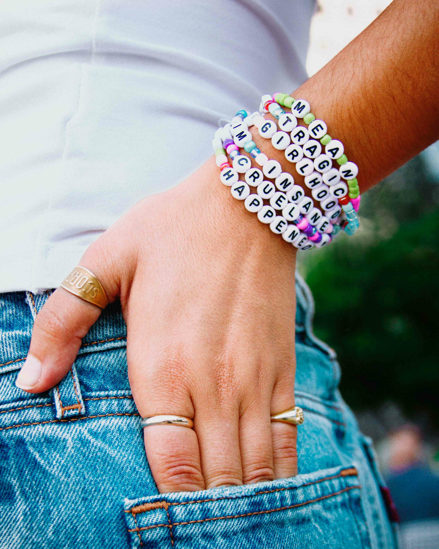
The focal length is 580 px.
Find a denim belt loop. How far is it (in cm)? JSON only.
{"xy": [70, 381], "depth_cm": 21.7}
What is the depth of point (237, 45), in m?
0.27
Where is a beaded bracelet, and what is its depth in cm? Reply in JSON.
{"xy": [312, 147], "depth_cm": 23.9}
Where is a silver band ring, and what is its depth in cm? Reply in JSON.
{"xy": [167, 421], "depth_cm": 21.5}
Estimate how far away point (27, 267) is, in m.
0.23
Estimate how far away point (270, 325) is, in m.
0.24
